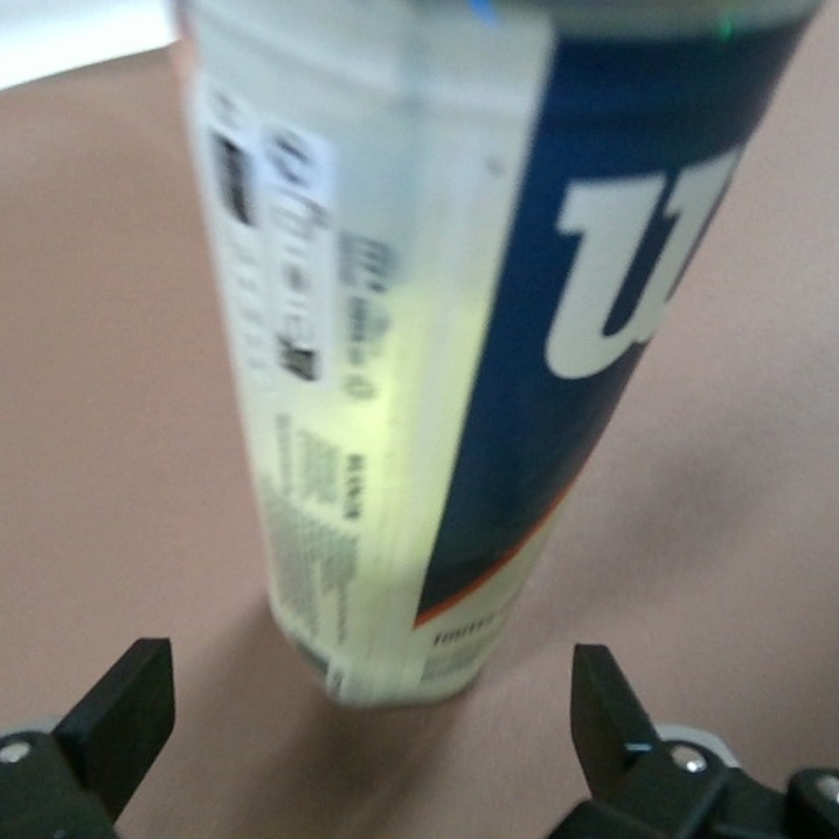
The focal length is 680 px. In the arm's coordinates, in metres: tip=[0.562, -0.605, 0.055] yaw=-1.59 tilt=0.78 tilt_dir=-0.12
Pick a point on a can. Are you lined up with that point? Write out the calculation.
Can: at (427, 352)
Where the gripper would land if lowered vertically: (365, 745)
Error right in the image ≈ 0.003 m
Error up in the image ≈ 0.008 m
Image right, in the arm's axes = (cos(yaw), sin(yaw)) = (cos(-1.59), sin(-1.59)) = (-0.019, -1.000)
Image up, in the arm's axes = (-sin(yaw), cos(yaw)) = (1.000, -0.019)
Move = error right · image right + error up · image up = 0.003 · (-0.019, -1.000) + 0.008 · (1.000, -0.019) = (0.008, -0.003) m
Target = tip + move = (0.562, -0.605) + (0.008, -0.003) = (0.570, -0.608) m
Length of the move = √(0.008² + (-0.003)²) = 0.009 m
Lined up (within 0.02 m)? 0.009 < 0.02, so yes
